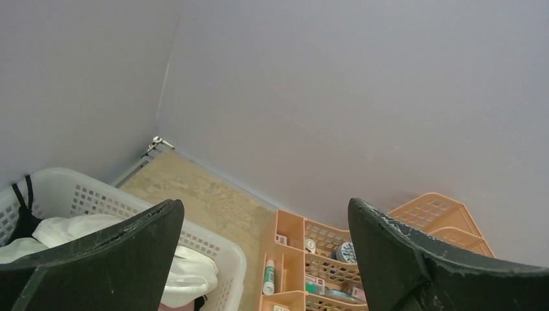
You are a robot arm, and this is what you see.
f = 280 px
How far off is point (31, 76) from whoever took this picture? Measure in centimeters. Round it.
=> About 32 cm.
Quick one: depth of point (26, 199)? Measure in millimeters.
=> 390 mm.
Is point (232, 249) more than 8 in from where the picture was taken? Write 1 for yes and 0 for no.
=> 1
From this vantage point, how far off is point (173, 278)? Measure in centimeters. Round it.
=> 36 cm from the camera.
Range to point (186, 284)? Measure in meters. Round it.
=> Looks like 0.35 m.
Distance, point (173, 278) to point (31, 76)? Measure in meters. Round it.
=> That's roughly 0.29 m.
